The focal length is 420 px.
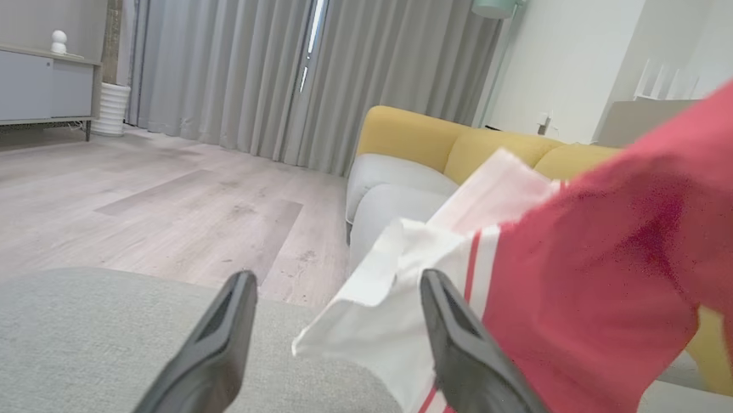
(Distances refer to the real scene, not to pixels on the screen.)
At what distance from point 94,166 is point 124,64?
170.6 centimetres

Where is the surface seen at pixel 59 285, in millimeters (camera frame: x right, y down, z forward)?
(-307, 78, 386)

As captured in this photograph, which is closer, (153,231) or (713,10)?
(153,231)

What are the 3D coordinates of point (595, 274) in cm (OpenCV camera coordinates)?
(11.8, 3.5, 21.9)

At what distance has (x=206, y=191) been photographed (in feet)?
7.113

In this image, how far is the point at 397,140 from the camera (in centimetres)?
287.2

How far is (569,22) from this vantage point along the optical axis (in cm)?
241.8

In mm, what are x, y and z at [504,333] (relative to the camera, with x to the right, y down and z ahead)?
(76, 70, 227)

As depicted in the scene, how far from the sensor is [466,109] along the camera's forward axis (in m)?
3.719

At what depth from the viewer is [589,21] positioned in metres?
2.199

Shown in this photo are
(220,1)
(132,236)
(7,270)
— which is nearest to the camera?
(7,270)

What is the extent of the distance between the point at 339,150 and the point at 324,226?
172.2 centimetres

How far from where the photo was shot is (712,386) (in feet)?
2.351

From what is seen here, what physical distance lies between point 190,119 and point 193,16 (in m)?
0.817

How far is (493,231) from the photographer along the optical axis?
0.762ft

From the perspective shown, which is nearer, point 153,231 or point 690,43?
point 153,231

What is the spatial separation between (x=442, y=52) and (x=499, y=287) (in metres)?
3.668

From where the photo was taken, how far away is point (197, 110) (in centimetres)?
358.5

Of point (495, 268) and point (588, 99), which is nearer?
point (495, 268)

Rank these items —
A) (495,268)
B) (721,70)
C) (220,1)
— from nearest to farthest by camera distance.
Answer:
1. (495,268)
2. (721,70)
3. (220,1)

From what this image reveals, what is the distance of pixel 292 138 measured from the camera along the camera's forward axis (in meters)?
3.678

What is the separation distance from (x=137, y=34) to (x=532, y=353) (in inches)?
159.90

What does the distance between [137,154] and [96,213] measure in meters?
1.229
